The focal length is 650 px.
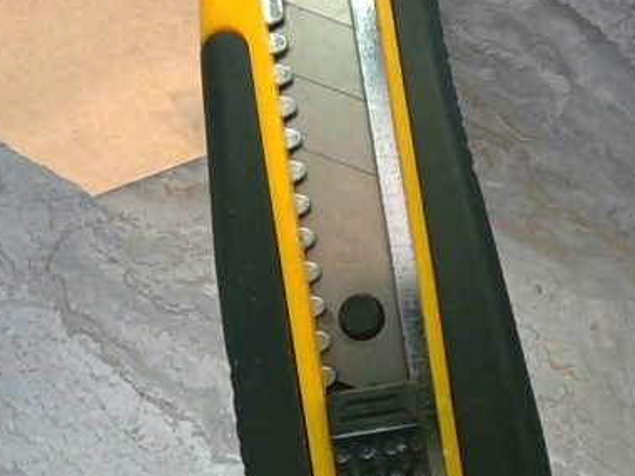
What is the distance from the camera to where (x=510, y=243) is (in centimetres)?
23.6

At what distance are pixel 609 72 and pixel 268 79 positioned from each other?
0.210m

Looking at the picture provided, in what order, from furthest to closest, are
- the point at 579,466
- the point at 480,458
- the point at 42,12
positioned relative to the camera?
the point at 579,466, the point at 42,12, the point at 480,458

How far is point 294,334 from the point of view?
2.94 inches

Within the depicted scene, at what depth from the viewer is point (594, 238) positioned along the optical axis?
0.764 feet

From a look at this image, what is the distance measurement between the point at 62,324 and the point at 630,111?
0.746ft

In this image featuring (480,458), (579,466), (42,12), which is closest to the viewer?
(480,458)

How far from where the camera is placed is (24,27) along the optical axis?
16.1cm

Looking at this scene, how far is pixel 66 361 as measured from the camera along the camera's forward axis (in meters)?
0.244

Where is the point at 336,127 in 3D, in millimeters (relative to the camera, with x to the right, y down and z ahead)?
(3, -13, 81)

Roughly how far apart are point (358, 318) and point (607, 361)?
18.0cm

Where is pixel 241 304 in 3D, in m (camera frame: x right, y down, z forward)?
(-0.008, 0.008, 0.076)

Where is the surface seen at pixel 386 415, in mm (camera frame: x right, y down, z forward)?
(8, 20, 73)

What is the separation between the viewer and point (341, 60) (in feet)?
0.268

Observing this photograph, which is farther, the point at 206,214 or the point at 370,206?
the point at 206,214

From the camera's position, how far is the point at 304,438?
0.236ft

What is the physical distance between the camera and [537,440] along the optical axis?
0.069 m

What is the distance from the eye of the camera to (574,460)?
21.5 cm

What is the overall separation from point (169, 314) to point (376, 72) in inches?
7.11

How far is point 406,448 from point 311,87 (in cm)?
4.5

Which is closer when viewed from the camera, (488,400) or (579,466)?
(488,400)

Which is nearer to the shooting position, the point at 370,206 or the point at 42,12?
the point at 370,206
